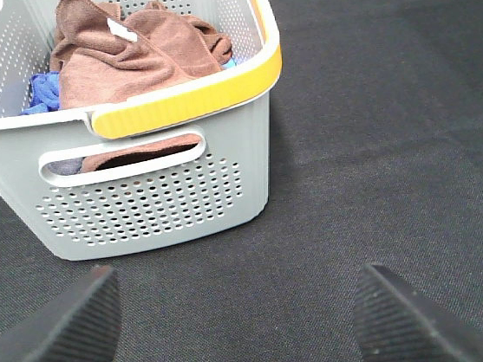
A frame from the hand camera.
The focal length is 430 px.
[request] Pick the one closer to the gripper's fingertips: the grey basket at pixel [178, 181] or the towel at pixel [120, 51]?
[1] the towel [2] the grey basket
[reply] [2] the grey basket
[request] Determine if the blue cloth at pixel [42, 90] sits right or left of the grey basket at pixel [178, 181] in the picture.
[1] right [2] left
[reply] [2] left
